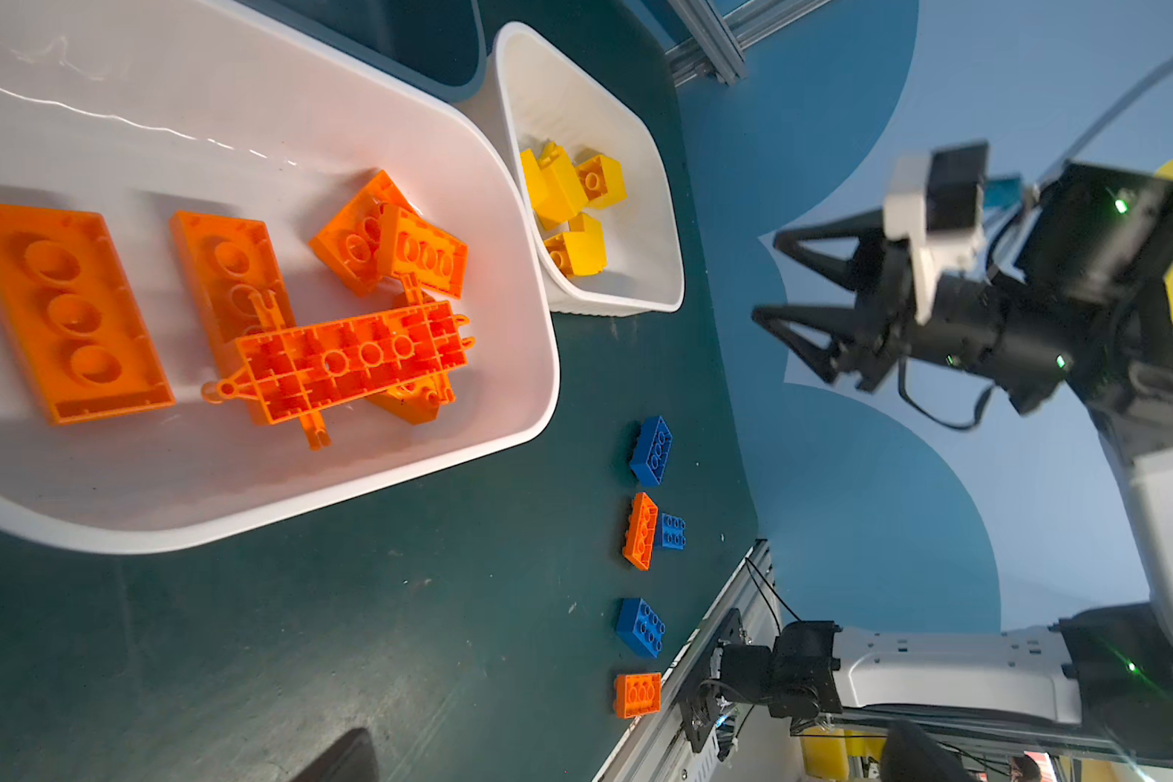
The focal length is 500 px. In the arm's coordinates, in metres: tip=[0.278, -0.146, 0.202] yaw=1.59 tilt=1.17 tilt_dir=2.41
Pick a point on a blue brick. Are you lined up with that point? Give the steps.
Blue brick: pixel (641, 630)
Where the gripper would land, going straight down: (193, 679)
Gap right in the picture ≈ 0.316 m
Gap up in the picture ≈ 0.005 m
Picture right, in the arm's axes = (cos(yaw), sin(yaw)) = (cos(1.59), sin(1.59)) = (-0.019, 1.000)
Picture up, in the arm's axes = (-sin(yaw), cos(yaw)) = (-1.000, -0.019)
Move = gap right × picture right + gap up × picture up = 0.316 × (-0.019, 1.000) + 0.005 × (-1.000, -0.019) = (-0.011, 0.316) m
Goal = tip + move = (0.278, -0.146) + (-0.011, 0.316) = (0.267, 0.170) m
Distance to move = √((-0.011)² + 0.316²) = 0.316 m
Lined up (within 0.02 m)? 0.316 ≥ 0.02, so no
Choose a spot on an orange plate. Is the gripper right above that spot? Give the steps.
Orange plate: pixel (47, 258)
Where the gripper would land, going straight down: (193, 679)
Gap right in the picture ≈ -0.068 m
Gap up in the picture ≈ 0.127 m
Picture right, in the arm's axes = (cos(yaw), sin(yaw)) = (cos(1.59), sin(1.59)) = (-0.019, 1.000)
Picture up, in the arm's axes = (-sin(yaw), cos(yaw)) = (-1.000, -0.019)
Move = gap right × picture right + gap up × picture up = -0.068 × (-0.019, 1.000) + 0.127 × (-1.000, -0.019) = (-0.126, -0.070) m
Goal = tip + move = (0.278, -0.146) + (-0.126, -0.070) = (0.152, -0.216) m
Distance to move = √((-0.126)² + (-0.070)²) = 0.144 m
Lined up (within 0.02 m)? 0.144 ≥ 0.02, so no
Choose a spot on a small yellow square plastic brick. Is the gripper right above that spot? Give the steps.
Small yellow square plastic brick: pixel (552, 178)
Where the gripper would land, going straight down: (193, 679)
Gap right in the picture ≈ 0.153 m
Gap up in the picture ≈ 0.321 m
Picture right, in the arm's axes = (cos(yaw), sin(yaw)) = (cos(1.59), sin(1.59)) = (-0.019, 1.000)
Picture up, in the arm's axes = (-sin(yaw), cos(yaw)) = (-1.000, -0.019)
Move = gap right × picture right + gap up × picture up = 0.153 × (-0.019, 1.000) + 0.321 × (-1.000, -0.019) = (-0.324, 0.147) m
Goal = tip + move = (0.278, -0.146) + (-0.324, 0.147) = (-0.046, 0.001) m
Distance to move = √((-0.324)² + 0.147²) = 0.356 m
Lined up (within 0.02 m)? 0.356 ≥ 0.02, so no
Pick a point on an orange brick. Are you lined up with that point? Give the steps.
Orange brick: pixel (636, 688)
Where the gripper would land, going straight down: (193, 679)
Gap right in the picture ≈ 0.317 m
Gap up in the picture ≈ -0.040 m
Picture right, in the arm's axes = (cos(yaw), sin(yaw)) = (cos(1.59), sin(1.59)) = (-0.019, 1.000)
Picture up, in the arm's axes = (-sin(yaw), cos(yaw)) = (-1.000, -0.019)
Move = gap right × picture right + gap up × picture up = 0.317 × (-0.019, 1.000) + (-0.040) × (-1.000, -0.019) = (0.034, 0.318) m
Goal = tip + move = (0.278, -0.146) + (0.034, 0.318) = (0.312, 0.172) m
Distance to move = √(0.034² + 0.318²) = 0.320 m
Lined up (within 0.02 m)? 0.320 ≥ 0.02, so no
